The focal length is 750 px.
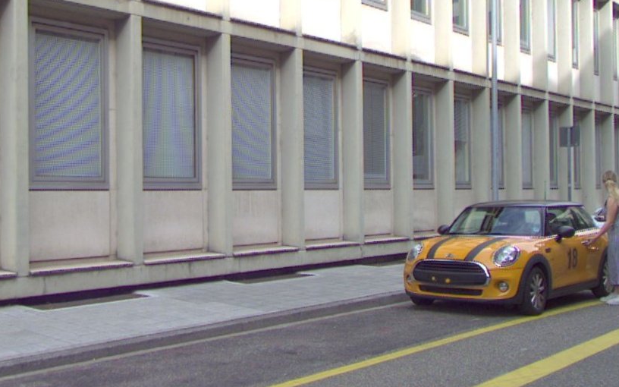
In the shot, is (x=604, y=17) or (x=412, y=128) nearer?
(x=412, y=128)

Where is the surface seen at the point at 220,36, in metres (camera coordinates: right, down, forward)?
(-1.43, -2.42, 12.04)

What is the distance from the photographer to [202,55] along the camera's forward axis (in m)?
12.1

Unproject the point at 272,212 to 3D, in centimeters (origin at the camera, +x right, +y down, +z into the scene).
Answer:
(-67, 32, 1352)

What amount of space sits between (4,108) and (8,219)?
1366mm

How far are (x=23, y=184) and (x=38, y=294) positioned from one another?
1431mm

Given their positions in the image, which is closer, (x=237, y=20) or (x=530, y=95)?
(x=237, y=20)

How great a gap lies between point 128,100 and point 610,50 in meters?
21.7

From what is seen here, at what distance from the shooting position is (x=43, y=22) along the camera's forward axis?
31.4 ft

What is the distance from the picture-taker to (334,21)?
596 inches

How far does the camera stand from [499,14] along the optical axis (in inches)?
853

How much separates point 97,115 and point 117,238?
1742 mm

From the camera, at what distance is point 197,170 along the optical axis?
12011 mm

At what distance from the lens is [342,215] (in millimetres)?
15331

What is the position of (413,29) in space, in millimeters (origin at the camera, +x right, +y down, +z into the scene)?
(2134, -3383, 16938)

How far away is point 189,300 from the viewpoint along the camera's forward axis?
9819 millimetres

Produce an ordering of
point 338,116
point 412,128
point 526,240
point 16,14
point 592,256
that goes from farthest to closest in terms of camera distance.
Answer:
point 412,128, point 338,116, point 592,256, point 526,240, point 16,14

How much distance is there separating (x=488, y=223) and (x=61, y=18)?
719 centimetres

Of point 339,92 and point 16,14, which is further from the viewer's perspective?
point 339,92

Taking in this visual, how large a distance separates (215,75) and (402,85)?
19.3 feet

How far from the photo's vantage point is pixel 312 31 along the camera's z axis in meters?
14.6

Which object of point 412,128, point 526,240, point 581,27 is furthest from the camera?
point 581,27

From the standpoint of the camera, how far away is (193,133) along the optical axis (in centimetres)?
1196
